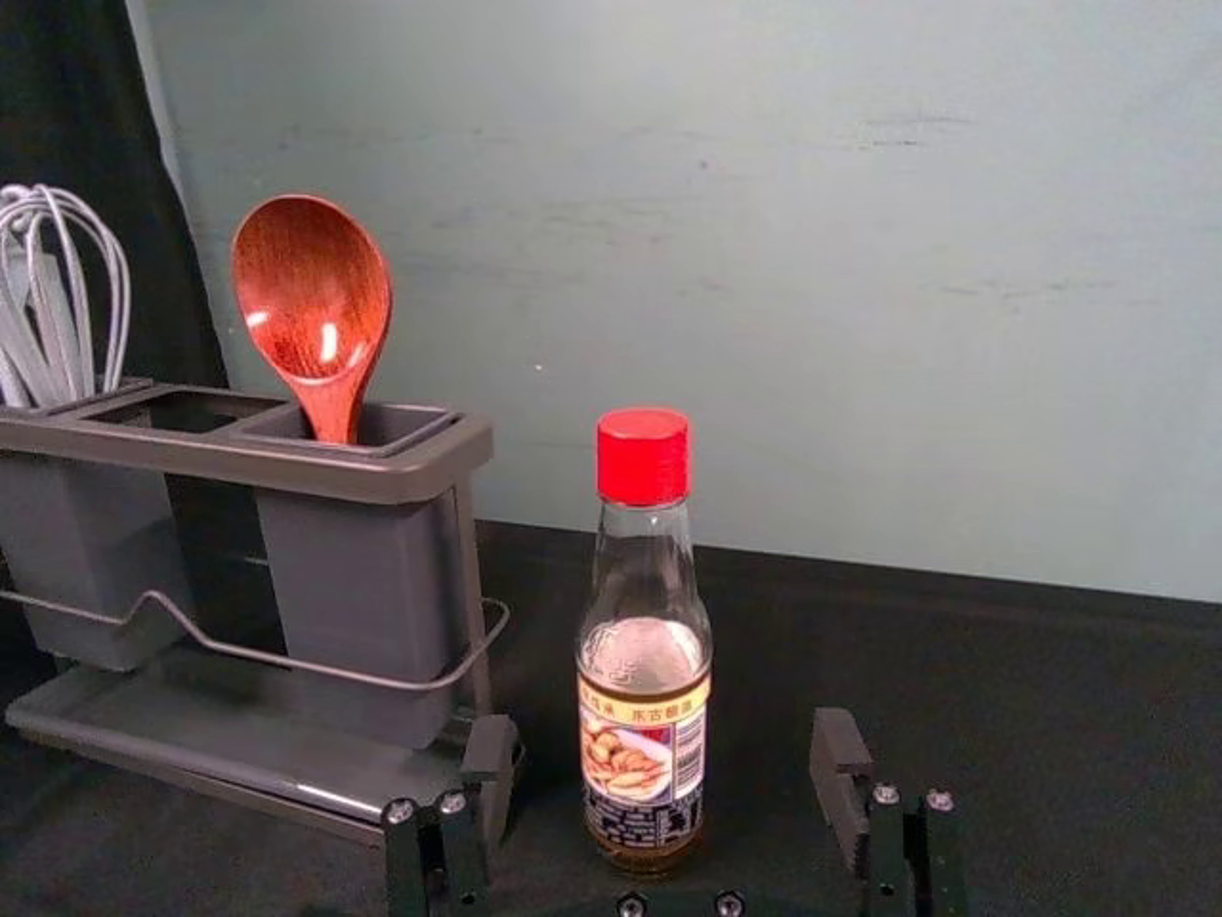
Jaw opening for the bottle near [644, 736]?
44 mm
